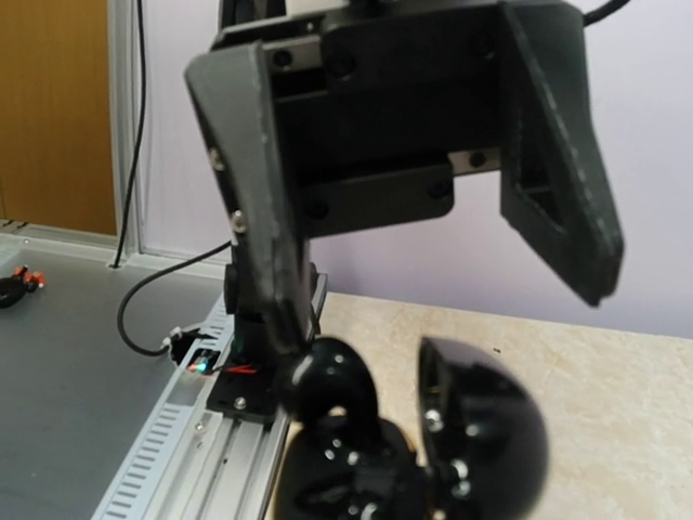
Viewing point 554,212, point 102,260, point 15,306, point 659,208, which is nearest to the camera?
point 554,212

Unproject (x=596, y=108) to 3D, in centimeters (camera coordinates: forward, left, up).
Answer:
(65.7, -32.7, 19.4)

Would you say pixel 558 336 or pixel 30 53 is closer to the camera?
pixel 558 336

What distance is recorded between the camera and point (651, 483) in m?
0.476

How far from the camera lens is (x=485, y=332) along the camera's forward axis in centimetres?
70.3

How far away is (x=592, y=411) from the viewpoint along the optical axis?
572 millimetres

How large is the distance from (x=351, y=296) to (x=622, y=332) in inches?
15.31

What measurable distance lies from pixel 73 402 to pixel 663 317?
80.8 centimetres

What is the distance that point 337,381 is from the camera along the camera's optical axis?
0.327ft

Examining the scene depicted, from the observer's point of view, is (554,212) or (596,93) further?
(596,93)

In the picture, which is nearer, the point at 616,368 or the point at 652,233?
the point at 616,368

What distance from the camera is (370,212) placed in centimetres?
17.4

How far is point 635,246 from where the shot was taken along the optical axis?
73.1cm

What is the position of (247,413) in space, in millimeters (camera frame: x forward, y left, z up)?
(514, 89, -146)

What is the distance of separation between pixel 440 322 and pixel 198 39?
1.585ft

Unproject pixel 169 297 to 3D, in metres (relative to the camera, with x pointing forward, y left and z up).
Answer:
(0.707, 0.225, -0.049)

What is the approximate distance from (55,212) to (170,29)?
0.775 meters

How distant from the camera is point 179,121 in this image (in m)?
0.723

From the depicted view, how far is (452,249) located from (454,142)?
0.613 m

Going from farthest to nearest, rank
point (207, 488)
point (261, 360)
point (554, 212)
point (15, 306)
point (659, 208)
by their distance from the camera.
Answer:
point (659, 208), point (15, 306), point (261, 360), point (207, 488), point (554, 212)

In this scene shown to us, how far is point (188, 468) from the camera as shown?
0.455 metres

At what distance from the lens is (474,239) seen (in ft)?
2.481

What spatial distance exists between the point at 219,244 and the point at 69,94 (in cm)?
62.2
